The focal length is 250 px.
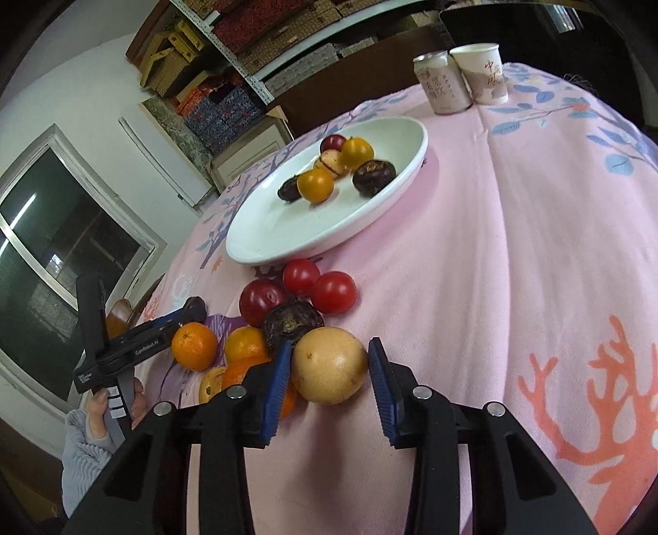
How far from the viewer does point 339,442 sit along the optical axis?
11.4 centimetres

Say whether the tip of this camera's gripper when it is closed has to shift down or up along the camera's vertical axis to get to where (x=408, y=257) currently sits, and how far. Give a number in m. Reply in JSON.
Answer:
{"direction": "up", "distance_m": 0.053}

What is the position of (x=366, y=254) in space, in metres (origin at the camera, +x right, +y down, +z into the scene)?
(0.027, -0.020, 0.192)

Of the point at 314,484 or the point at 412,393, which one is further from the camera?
the point at 314,484

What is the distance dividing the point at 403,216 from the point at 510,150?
4.90 inches

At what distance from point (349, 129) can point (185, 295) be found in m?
0.36

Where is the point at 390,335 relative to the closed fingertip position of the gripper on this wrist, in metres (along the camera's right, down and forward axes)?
(0.033, -0.005, 0.011)

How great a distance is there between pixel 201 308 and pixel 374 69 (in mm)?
1098

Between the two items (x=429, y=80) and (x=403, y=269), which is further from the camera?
(x=429, y=80)

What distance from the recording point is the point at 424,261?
0.16 metres

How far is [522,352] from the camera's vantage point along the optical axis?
0.291ft

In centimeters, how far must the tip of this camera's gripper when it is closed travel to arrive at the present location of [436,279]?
7.4

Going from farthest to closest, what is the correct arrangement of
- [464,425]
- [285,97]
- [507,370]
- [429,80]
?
[285,97]
[429,80]
[507,370]
[464,425]

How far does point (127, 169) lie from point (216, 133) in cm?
60.6

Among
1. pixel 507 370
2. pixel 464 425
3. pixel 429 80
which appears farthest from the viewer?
pixel 429 80

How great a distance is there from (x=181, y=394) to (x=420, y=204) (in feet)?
0.97

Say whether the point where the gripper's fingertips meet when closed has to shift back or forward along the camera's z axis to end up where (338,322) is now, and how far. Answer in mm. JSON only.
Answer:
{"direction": "forward", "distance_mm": 38}

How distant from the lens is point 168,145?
1165mm

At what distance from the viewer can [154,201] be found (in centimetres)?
114.6

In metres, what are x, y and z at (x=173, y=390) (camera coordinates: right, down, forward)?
(-0.180, 0.126, 0.229)

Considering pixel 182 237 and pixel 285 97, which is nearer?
pixel 285 97

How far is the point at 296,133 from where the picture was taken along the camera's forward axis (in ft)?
3.62

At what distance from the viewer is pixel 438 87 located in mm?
241

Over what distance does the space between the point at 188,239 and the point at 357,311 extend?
552mm

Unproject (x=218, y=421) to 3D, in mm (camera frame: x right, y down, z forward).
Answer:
(-33, 41, 60)

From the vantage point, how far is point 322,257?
0.716ft

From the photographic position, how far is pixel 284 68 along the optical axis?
887mm
